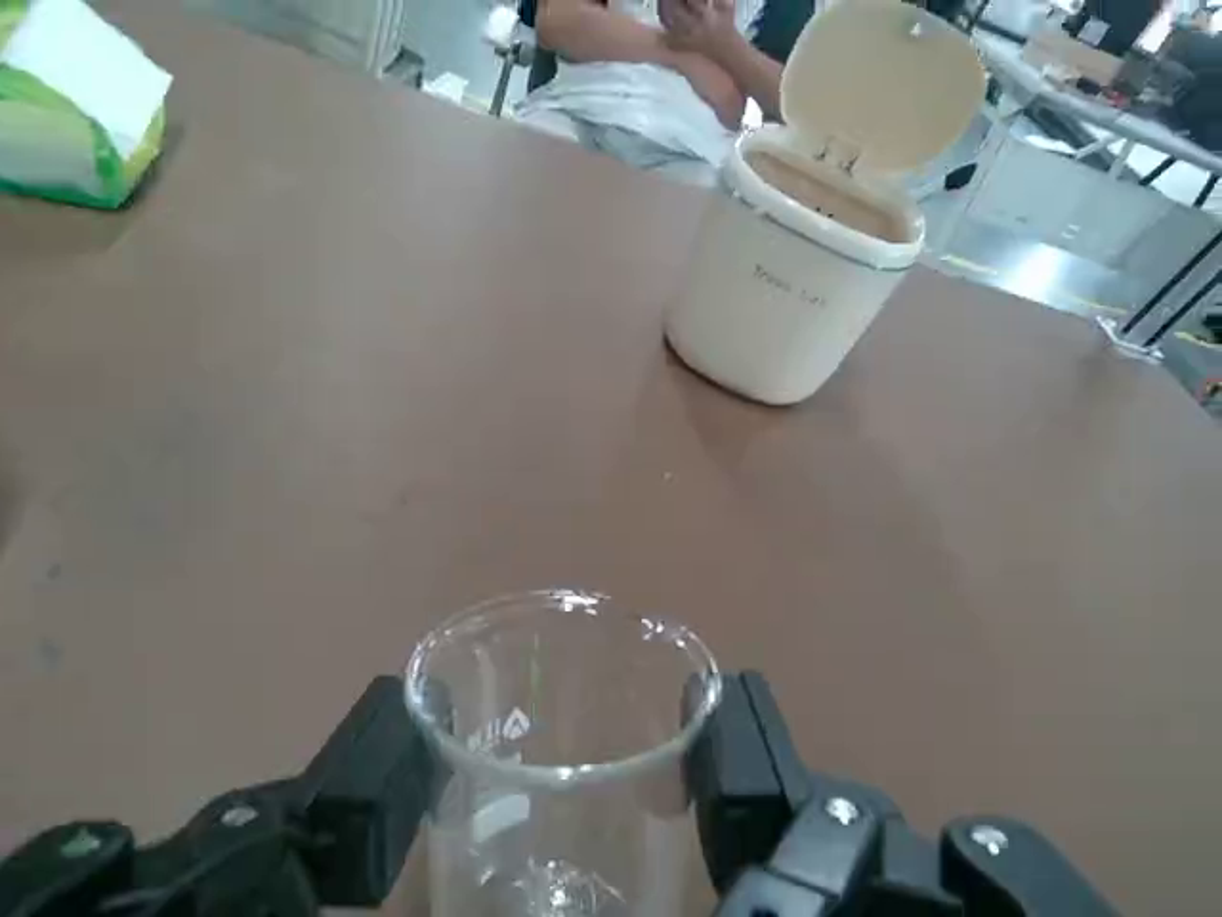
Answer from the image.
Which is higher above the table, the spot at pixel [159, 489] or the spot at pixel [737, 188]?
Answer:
spot at pixel [737, 188]
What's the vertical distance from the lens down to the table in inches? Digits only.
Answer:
11.2
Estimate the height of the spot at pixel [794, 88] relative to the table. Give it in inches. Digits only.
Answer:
6.5
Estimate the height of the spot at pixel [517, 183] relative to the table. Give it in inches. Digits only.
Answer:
0.0
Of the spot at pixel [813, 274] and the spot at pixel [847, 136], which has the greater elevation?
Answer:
spot at pixel [847, 136]
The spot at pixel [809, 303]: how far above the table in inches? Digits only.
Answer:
3.5
